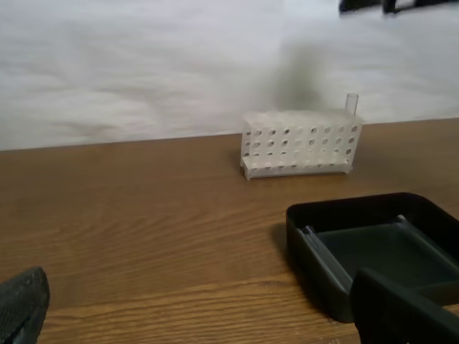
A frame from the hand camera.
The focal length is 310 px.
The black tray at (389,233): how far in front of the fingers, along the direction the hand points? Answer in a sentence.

The axial distance from the jaws to the black tray is 242 mm.

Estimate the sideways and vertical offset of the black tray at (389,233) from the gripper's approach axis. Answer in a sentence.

To line the gripper up with the black tray at (389,233) in its own frame, it should move 229 mm to the right and 160 mm down.

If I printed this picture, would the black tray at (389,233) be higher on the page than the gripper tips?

Yes.

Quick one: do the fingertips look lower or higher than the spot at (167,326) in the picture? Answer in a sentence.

In the picture, the fingertips appear higher than the spot at (167,326).

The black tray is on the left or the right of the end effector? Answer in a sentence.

For alignment with the black tray, the direction of travel is right.

